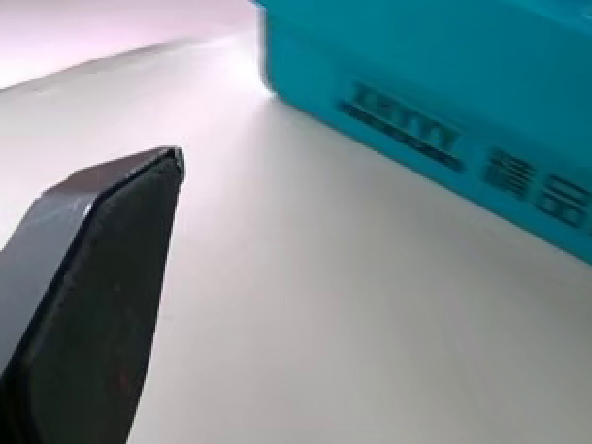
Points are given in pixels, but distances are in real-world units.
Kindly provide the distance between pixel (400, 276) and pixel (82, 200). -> Roughly 17 centimeters.
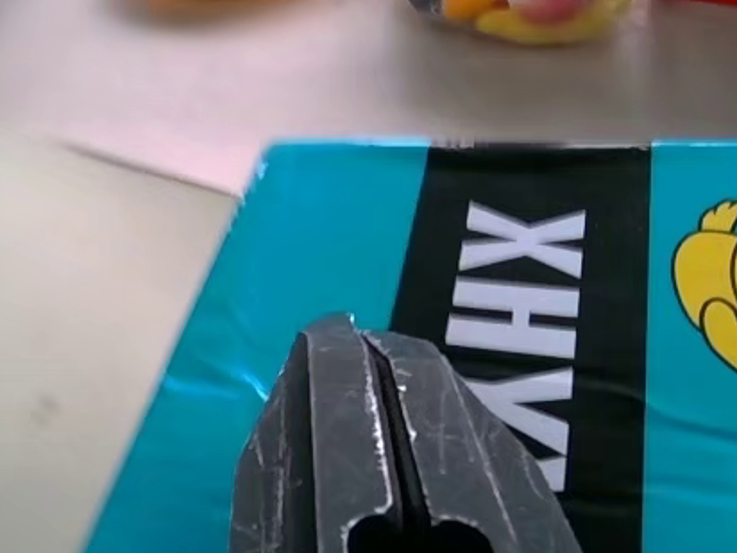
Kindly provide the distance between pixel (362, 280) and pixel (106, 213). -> Roughly 19 centimeters.
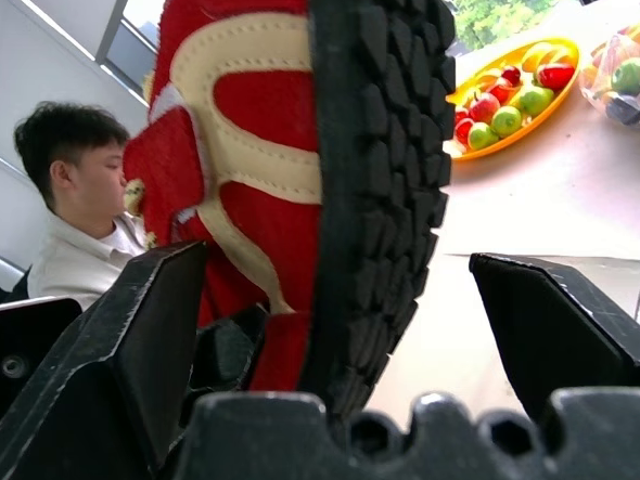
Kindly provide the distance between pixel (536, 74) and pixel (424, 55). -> Roughly 46 centimeters.
